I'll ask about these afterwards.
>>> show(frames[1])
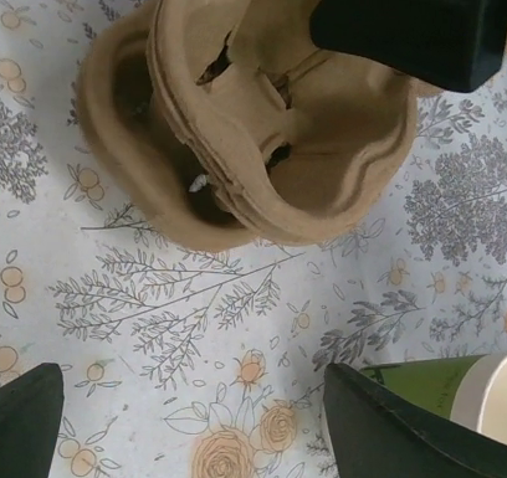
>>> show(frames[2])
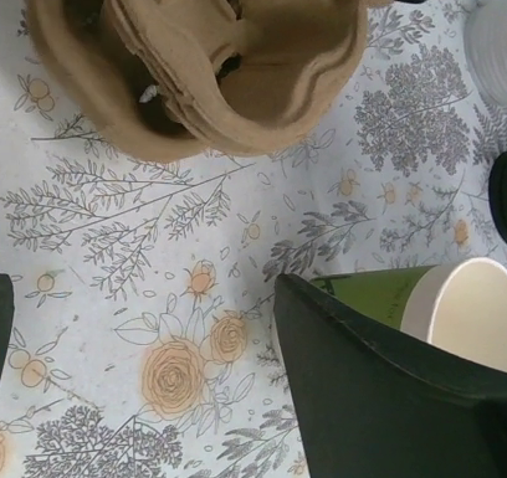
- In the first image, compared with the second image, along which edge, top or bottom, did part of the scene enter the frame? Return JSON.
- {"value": "top"}
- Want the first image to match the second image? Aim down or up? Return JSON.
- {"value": "down"}
